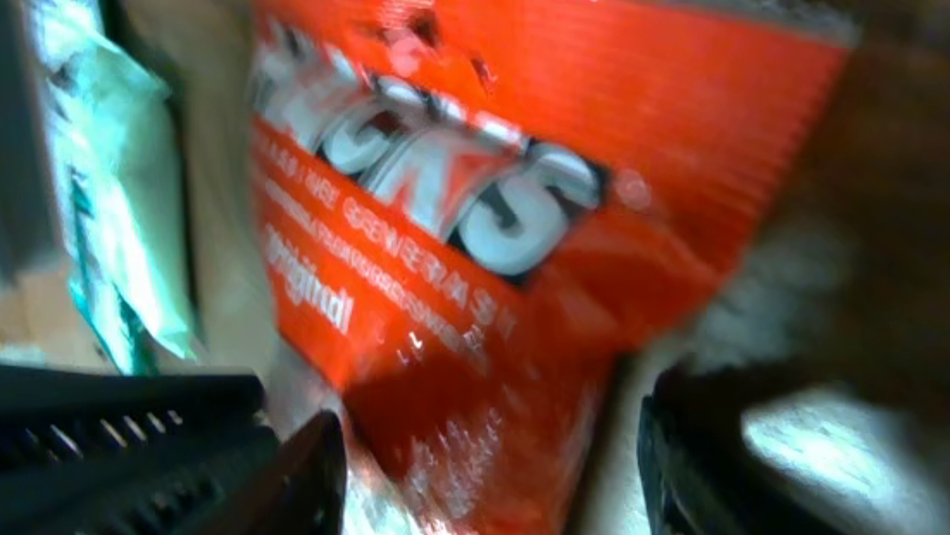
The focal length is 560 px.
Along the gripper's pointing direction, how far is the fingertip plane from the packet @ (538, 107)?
9 mm
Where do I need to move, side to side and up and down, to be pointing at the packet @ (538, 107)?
Right: 8 mm and up: 56 mm
